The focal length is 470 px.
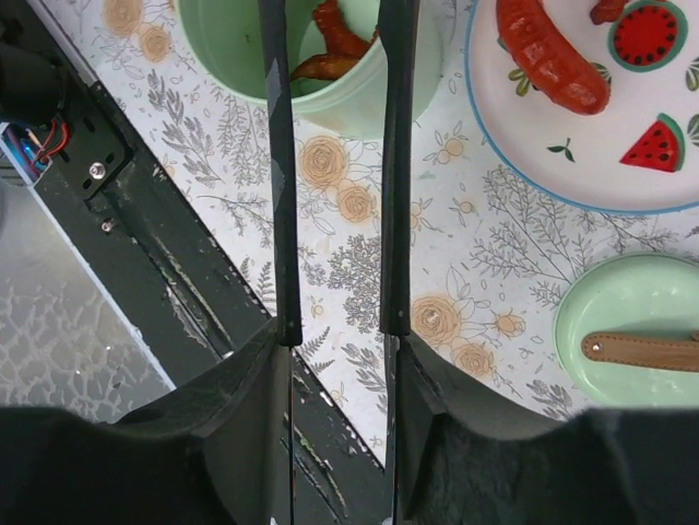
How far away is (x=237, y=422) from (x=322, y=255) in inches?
11.96

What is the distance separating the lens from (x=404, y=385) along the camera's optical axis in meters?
0.101

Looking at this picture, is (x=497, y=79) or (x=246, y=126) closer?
(x=497, y=79)

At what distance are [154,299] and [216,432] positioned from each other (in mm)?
394

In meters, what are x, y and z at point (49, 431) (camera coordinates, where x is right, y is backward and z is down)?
(-0.021, -0.032, 0.012)

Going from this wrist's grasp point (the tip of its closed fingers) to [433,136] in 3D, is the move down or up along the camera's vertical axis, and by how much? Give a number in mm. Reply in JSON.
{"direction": "up", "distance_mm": 110}

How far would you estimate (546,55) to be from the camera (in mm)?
280

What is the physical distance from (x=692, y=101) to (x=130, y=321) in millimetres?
460

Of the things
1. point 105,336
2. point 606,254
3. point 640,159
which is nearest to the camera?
point 640,159

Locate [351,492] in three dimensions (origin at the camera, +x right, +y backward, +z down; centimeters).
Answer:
(0.1, -40.0, 19.7)

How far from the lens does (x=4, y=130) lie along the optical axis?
44.7cm

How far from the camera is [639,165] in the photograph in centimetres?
29.9

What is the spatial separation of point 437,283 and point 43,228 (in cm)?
37.5

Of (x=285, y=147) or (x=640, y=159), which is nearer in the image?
(x=285, y=147)

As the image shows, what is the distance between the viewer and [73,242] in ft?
1.428

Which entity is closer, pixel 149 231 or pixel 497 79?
pixel 497 79

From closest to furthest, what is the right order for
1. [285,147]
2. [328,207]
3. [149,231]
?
[285,147] → [328,207] → [149,231]

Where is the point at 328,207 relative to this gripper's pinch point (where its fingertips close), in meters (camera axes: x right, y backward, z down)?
(-0.013, -0.218, -0.063)

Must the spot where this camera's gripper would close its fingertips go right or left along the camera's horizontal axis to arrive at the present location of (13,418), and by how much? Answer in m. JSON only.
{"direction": "left", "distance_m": 0.020}

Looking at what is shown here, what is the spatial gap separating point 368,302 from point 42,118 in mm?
316

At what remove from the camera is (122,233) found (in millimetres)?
418

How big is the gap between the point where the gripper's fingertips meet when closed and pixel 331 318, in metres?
0.234

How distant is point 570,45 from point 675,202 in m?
0.115

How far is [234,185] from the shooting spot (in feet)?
1.267

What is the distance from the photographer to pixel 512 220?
33.3 cm

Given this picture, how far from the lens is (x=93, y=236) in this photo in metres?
0.428

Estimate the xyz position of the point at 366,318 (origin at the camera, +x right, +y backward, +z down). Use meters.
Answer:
(0.013, -0.374, 0.044)
